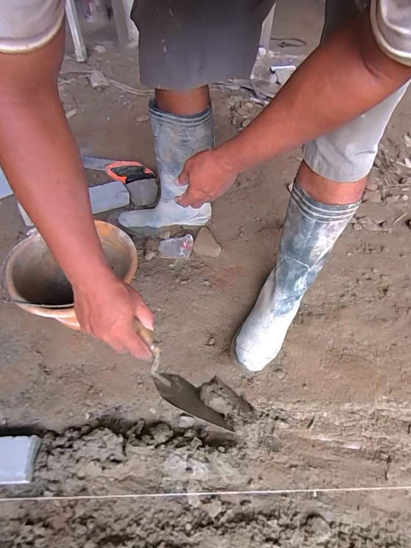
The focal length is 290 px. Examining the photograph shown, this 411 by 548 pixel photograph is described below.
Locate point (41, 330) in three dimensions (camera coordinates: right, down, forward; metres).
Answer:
(-0.383, 0.132, 0.681)

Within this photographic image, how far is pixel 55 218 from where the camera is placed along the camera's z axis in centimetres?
36.2

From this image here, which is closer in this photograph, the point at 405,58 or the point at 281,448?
the point at 405,58

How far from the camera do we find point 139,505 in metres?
0.54

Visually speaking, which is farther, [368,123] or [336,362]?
[336,362]

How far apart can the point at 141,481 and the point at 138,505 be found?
0.04 m

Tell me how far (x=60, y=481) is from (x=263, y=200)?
0.91 meters

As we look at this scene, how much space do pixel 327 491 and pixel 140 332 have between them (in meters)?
0.49

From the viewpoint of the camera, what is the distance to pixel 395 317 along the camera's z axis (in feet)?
2.50

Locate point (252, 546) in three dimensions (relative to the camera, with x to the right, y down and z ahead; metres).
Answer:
(0.082, 0.475, 0.507)

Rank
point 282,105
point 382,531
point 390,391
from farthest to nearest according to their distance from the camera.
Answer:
point 390,391 → point 382,531 → point 282,105

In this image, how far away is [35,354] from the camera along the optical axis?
2.167ft

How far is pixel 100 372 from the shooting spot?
2.132 ft

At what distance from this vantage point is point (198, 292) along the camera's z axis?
76.1cm

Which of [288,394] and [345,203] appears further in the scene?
[288,394]

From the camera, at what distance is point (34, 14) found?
25.2cm

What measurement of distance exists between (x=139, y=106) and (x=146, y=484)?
145.4 centimetres

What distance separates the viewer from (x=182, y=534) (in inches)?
20.26

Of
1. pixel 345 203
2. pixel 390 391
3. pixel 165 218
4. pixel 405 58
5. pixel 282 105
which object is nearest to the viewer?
pixel 405 58

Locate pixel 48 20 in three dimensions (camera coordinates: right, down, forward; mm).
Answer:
(-140, -226, 260)

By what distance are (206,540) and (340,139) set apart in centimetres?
68.9

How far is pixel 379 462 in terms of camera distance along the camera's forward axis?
0.60 meters

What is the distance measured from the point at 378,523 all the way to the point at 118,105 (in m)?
1.64
